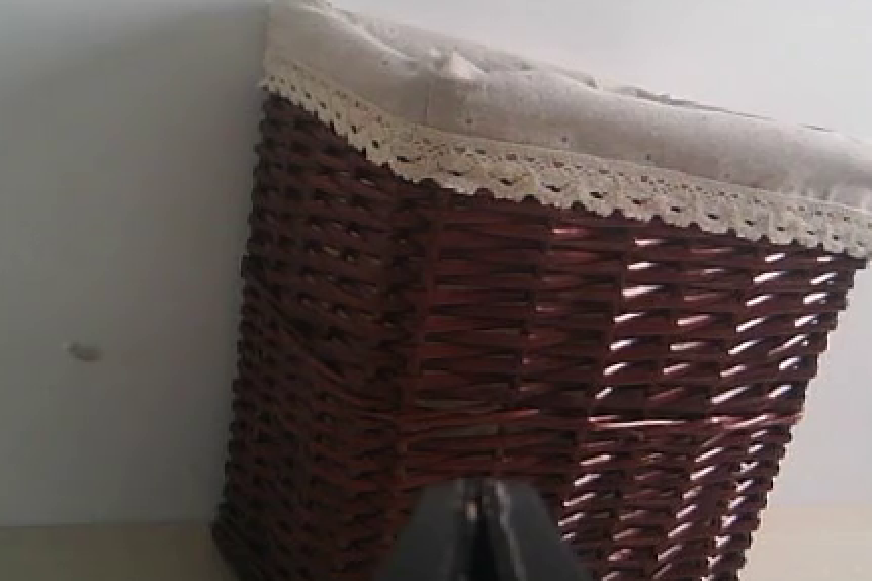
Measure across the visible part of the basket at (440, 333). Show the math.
Real size ≈ 32.8 cm
Opposite edges: (240, 319), (760, 514)
Apparent size = √((760 − 240)² + (514 − 319)²) = 555 px
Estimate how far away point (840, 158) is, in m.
0.50
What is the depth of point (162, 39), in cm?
57.3
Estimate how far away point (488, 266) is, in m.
0.43
